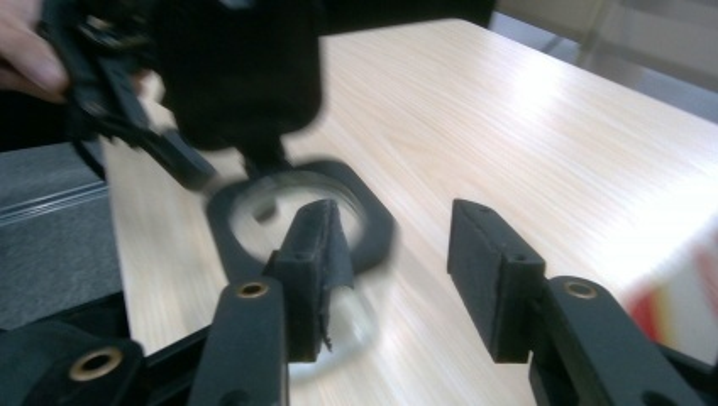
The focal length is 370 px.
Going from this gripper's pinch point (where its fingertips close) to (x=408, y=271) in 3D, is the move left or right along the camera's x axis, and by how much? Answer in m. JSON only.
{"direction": "right", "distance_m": 0.024}

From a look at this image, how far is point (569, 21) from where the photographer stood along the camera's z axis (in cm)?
149.2

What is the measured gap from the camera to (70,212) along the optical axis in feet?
3.88

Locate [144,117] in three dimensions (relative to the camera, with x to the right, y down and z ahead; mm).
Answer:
(-117, -47, 200)

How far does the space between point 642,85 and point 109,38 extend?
5.616 ft

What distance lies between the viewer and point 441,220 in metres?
0.28

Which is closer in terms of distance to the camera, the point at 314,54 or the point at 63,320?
the point at 314,54

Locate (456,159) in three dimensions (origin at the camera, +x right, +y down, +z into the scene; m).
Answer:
(0.090, -0.040, 0.340)

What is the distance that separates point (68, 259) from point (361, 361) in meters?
1.19

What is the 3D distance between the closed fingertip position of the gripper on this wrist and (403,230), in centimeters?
16.0

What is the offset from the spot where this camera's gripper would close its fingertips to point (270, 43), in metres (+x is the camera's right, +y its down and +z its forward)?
(-0.044, -0.070, 0.034)

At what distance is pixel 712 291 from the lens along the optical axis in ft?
0.43

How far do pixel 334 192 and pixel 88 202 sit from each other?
136.9 cm

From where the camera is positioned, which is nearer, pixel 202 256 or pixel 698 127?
pixel 202 256

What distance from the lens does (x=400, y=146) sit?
35.2 centimetres

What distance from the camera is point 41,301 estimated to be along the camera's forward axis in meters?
0.94

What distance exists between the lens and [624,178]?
1.083 feet

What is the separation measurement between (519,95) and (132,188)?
16.56 inches

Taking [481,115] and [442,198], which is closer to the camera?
[442,198]

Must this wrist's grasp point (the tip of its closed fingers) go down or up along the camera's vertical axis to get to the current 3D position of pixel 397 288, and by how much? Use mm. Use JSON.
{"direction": "down", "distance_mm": 48}

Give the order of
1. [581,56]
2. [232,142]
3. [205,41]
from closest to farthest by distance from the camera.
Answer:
[205,41] → [232,142] → [581,56]

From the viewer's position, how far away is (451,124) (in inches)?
15.20

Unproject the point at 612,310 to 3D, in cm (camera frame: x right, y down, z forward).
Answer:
(4.4, 1.9, 6.3)

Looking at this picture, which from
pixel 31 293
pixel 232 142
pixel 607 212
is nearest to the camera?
pixel 232 142

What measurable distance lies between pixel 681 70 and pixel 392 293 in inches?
60.61

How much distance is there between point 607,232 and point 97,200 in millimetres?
1425

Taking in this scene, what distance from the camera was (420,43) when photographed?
1.830 ft
